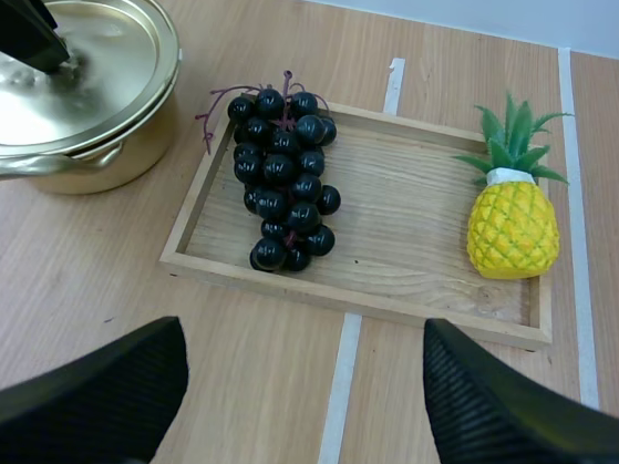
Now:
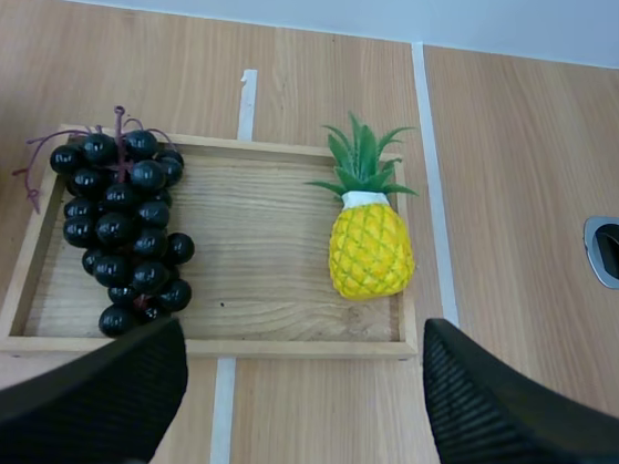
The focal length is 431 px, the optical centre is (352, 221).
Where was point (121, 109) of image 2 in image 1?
[289, 73]
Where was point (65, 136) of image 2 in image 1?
[241, 91]
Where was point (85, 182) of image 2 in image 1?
[255, 129]
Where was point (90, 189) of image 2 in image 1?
[258, 135]
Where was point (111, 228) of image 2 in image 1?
[276, 167]
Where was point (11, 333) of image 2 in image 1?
[177, 250]
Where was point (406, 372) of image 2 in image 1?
[533, 365]
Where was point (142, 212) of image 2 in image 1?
[301, 159]
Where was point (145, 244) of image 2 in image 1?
[302, 187]
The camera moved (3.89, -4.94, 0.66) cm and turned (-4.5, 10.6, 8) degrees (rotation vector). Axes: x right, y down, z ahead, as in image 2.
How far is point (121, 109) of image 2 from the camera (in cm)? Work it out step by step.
In image 1: (289, 73)
Lens distortion: small
Corrected for the turn = (289, 73) rotated by (4.5, -10.6, -8) degrees = (176, 42)
Shift in y = 42 - 109 = -67 px
Pixels from centre = 42 - 221 = -179 px
Depth = (focal length · move down - pixels from centre · move ahead) / shift = (431 · (-4.94) - (-179) · 0.66) / (-67) = (-2129.14 - (-118.14)) / (-67) = -2011 / (-67) = 30.0 cm
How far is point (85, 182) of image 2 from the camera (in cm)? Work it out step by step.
In image 1: (255, 129)
Lens distortion: small
Corrected for the turn = (255, 129) rotated by (4.5, -10.6, -8) degrees = (148, 107)
Shift in y = 107 - 182 = -75 px
Pixels from centre = 107 - 221 = -114 px
Depth = (focal length · move down - pixels from centre · move ahead) / shift = (431 · (-4.94) - (-114) · 0.66) / (-75) = (-2129.14 - (-75.24)) / (-75) = -2053.9 / (-75) = 27.4 cm
